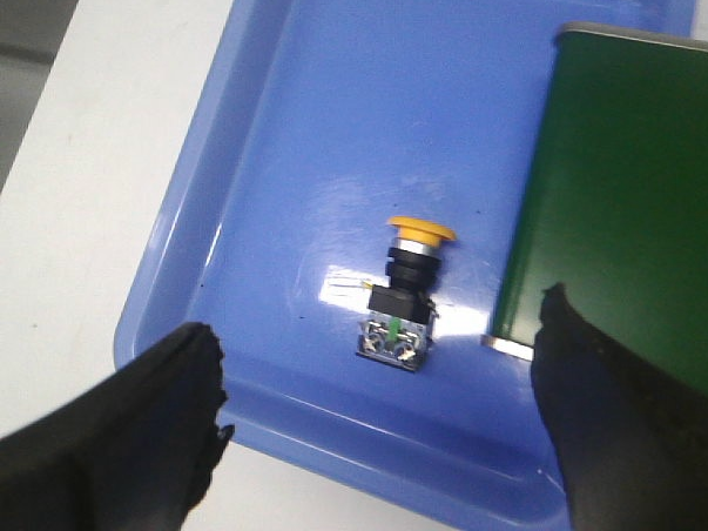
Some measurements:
Is the gripper pointing at the blue tray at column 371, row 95 tightly enough, meaning within 1 centimeter? Return a boolean.
=> False
what is distance of the blue tray to the camera
Tell me briefly.
=> Around 34.9 centimeters.
